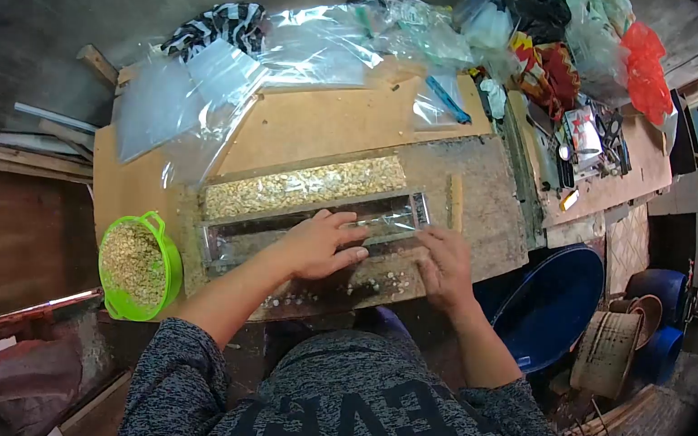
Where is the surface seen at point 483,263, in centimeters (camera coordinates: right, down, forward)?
(28.2, 9.7, 53.0)

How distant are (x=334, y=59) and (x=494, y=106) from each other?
410 millimetres

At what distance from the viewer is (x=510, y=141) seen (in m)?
0.606

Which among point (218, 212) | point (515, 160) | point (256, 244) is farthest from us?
point (515, 160)

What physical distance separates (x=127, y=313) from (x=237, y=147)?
43.0 cm

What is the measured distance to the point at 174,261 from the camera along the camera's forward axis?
0.450m

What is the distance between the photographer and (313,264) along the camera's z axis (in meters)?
0.389

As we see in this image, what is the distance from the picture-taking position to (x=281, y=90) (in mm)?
552

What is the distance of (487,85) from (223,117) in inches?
25.18

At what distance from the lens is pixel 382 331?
2.119ft

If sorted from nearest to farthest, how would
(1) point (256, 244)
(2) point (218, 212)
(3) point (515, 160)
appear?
(2) point (218, 212) → (1) point (256, 244) → (3) point (515, 160)

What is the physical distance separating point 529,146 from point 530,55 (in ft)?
0.724

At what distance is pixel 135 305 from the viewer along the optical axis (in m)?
0.431

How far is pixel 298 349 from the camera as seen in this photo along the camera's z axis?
0.418 meters

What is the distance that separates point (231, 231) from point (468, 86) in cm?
63.1

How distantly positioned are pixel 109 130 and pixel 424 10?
0.917m

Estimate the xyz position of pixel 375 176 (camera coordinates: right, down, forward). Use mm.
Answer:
(47, -73, 492)

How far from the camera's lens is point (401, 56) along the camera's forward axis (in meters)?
0.566

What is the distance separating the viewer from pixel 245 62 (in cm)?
54.3

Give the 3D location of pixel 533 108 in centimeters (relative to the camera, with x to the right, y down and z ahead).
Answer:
(47.8, -26.6, 55.5)

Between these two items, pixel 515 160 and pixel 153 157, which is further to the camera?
pixel 515 160

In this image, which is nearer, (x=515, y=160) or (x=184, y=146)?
(x=184, y=146)
